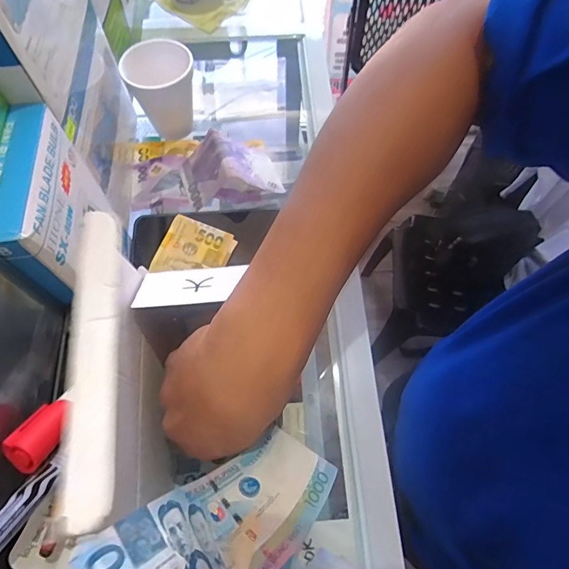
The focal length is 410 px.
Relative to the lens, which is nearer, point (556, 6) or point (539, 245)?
point (556, 6)

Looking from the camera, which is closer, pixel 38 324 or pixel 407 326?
pixel 38 324

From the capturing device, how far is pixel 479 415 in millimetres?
312

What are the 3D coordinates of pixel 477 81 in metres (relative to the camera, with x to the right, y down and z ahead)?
(0.114, -0.120, 0.243)

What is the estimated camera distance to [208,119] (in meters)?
0.849

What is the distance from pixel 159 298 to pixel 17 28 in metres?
0.191

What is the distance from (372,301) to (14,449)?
1.363 metres

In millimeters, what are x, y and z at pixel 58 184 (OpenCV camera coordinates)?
(-158, -70, 286)

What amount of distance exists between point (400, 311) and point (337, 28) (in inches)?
40.61

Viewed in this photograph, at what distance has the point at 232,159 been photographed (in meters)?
0.434

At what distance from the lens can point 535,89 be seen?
0.729 ft

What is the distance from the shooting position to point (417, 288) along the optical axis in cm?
114.7

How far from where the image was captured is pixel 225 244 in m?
0.402

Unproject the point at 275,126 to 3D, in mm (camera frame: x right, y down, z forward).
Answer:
(-19, -324, 839)

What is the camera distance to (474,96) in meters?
0.243

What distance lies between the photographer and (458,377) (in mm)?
369

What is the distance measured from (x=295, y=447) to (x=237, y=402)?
0.064 m

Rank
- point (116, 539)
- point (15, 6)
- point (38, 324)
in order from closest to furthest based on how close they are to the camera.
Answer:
point (116, 539), point (15, 6), point (38, 324)

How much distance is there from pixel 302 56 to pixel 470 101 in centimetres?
42.6

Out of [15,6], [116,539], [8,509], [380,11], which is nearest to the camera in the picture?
[116,539]

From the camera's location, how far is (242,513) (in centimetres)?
24.4

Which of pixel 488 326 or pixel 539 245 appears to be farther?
pixel 539 245

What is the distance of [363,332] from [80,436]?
0.901 ft
